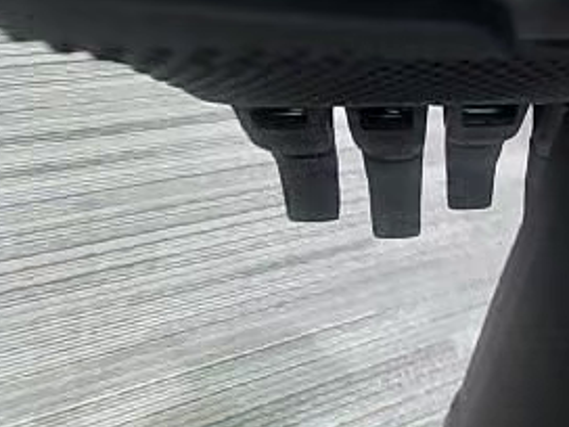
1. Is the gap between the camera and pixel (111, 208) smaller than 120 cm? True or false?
True
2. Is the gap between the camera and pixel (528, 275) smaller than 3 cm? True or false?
False
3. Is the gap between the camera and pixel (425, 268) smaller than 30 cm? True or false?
False
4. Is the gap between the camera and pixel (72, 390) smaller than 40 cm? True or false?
False
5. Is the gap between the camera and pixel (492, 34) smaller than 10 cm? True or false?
True
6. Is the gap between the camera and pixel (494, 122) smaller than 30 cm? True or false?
True
